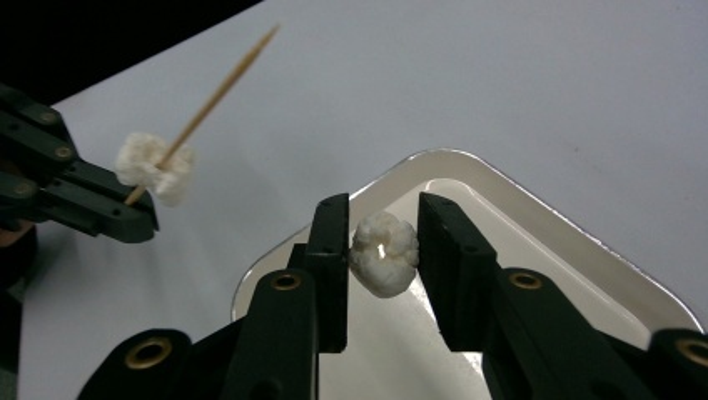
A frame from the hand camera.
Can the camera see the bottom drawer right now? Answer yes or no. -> No
How much more depth does the spot at pixel 650,95 have than the spot at pixel 683,314 in cm? Leave out the unit. -> 8.3
Where in the image do you see the tray, and how far from the camera (in cm)? -> 535,217, 16.9 centimeters
